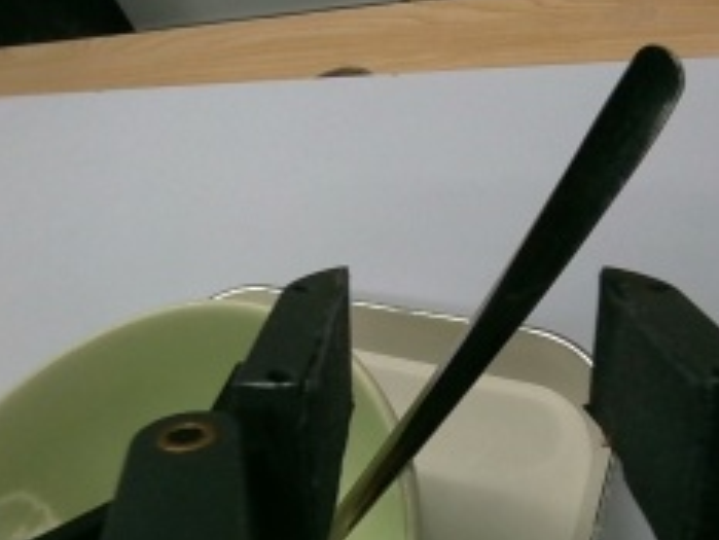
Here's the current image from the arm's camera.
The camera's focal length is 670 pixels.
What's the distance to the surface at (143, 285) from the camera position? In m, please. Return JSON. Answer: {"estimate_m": 0.280}
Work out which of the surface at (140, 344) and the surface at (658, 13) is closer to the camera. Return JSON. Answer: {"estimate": "surface at (140, 344)"}
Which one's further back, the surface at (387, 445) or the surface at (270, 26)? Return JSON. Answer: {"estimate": "surface at (270, 26)"}
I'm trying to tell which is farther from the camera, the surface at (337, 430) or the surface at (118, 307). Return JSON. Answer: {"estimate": "surface at (118, 307)"}
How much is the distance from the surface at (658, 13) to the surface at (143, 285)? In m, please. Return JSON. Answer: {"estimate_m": 0.259}
